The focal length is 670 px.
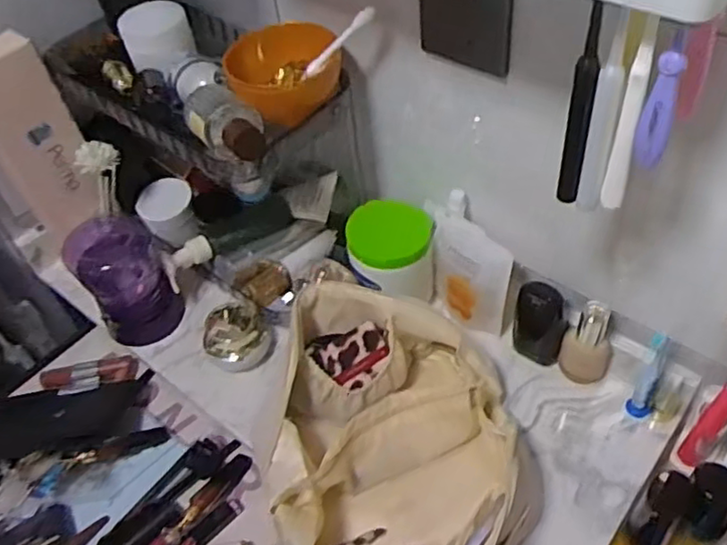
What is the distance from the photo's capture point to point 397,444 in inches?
24.98

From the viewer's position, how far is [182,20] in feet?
2.290

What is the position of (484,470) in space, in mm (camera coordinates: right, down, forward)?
(115, 188, 632)

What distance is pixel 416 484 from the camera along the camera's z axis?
632mm

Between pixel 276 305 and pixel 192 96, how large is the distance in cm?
24.7

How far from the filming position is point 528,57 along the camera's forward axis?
535mm

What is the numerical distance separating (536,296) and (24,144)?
552 millimetres

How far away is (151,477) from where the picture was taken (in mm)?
688

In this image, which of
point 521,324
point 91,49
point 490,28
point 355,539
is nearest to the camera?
point 490,28

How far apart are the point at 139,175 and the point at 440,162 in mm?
378

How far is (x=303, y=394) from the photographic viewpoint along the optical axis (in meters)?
0.687

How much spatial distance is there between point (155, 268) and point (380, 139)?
0.922 ft

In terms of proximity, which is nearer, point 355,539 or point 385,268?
point 355,539

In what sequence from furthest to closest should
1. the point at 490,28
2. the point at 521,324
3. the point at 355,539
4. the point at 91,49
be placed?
1. the point at 91,49
2. the point at 521,324
3. the point at 355,539
4. the point at 490,28

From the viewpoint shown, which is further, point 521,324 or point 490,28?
point 521,324

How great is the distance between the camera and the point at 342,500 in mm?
622

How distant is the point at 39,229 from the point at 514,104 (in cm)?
56.8

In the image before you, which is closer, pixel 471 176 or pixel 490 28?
pixel 490 28

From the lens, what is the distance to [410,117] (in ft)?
2.159

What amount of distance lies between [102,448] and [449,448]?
354 millimetres

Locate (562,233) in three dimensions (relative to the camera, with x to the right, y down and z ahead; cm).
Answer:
(19.2, -3.8, 63.8)

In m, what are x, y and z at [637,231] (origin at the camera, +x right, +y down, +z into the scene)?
(0.236, -0.035, 0.566)

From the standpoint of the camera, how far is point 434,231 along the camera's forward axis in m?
0.699
